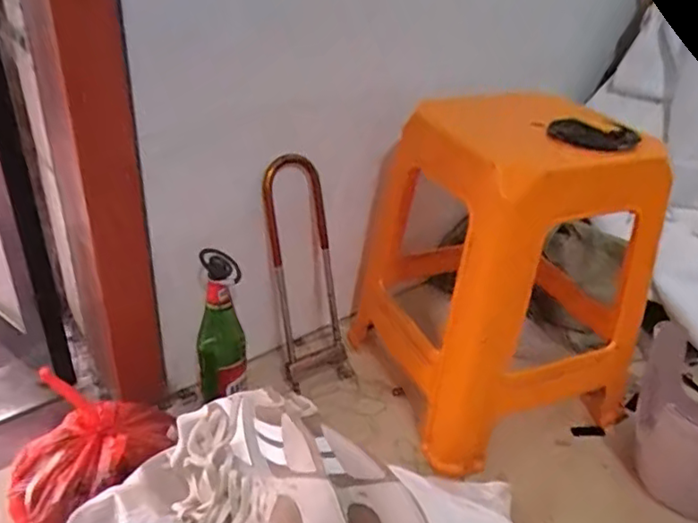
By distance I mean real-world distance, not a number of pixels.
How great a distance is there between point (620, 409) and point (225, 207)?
732 millimetres

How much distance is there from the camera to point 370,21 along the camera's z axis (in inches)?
39.65

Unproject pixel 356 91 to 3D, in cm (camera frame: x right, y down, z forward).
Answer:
(1.3, -29.7, 106.5)

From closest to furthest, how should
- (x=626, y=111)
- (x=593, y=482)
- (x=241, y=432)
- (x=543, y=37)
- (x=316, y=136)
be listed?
(x=241, y=432)
(x=593, y=482)
(x=316, y=136)
(x=626, y=111)
(x=543, y=37)

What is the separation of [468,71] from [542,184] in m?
0.665

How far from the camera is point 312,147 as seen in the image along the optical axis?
102.1 centimetres

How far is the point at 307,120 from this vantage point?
3.157ft

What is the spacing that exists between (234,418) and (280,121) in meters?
0.450

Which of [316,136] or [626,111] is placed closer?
[316,136]

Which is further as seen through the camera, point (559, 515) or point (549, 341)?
point (549, 341)

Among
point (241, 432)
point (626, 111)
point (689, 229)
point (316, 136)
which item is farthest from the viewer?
point (626, 111)

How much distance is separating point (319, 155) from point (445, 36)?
40.7 cm

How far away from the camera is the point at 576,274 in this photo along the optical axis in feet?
3.885

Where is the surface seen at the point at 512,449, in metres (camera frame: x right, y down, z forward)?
(0.247, 0.283, 0.918)

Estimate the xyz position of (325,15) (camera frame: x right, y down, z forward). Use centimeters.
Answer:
(-3.4, -34.9, 86.3)

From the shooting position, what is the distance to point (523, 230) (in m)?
0.770

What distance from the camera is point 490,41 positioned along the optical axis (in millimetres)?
1345

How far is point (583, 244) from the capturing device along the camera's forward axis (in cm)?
117.6

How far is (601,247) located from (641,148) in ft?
1.307

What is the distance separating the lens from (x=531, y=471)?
903 millimetres

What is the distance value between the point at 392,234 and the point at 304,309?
493 millimetres

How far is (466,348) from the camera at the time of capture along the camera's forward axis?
81.7 centimetres

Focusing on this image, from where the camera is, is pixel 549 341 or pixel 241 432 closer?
pixel 241 432
